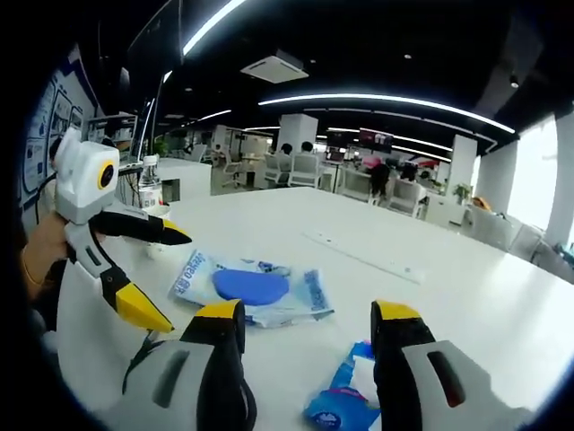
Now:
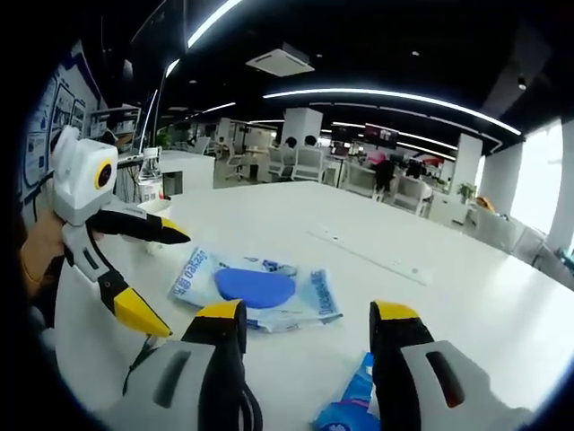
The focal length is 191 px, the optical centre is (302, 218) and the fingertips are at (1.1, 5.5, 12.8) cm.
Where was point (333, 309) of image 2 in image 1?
[325, 306]
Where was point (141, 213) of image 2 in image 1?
[142, 214]
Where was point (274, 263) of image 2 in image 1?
[269, 264]
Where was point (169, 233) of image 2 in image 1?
[170, 233]
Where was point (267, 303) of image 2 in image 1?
[262, 300]
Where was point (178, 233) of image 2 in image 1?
[180, 233]
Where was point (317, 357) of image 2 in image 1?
[309, 351]
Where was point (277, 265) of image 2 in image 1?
[272, 266]
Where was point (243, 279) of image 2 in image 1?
[239, 279]
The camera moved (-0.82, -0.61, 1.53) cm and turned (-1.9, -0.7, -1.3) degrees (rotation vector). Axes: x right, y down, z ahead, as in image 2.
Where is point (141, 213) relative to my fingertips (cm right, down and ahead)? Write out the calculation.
In image 1: (142, 214)
Lens distortion: too large to triangulate
Depth ≈ 16.8 cm
Right of the camera ≈ -19.5 cm
Down from the camera ≈ -0.7 cm
From the fingertips = (right, down, depth) - fingertips = (-19.5, -0.7, 16.8) - (1.1, 5.5, 12.8) = (-20.6, -6.2, 4.0) cm
Between the fingers? no
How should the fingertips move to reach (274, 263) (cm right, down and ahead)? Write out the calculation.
In image 1: (269, 264)
Lens distortion: small
Without the rotation = (269, 264) rotated by (1.9, 0.7, 1.3) degrees = (271, 257)
Parallax in y = 257 - 263 = -6 px, too small to triangulate
Depth ≈ 29.9 cm
Right of the camera ≈ -4.5 cm
Down from the camera ≈ 7.2 cm
From the fingertips = (right, down, depth) - fingertips = (-4.5, 7.2, 29.9) - (1.1, 5.5, 12.8) = (-5.6, 1.7, 17.1) cm
Between the fingers? no
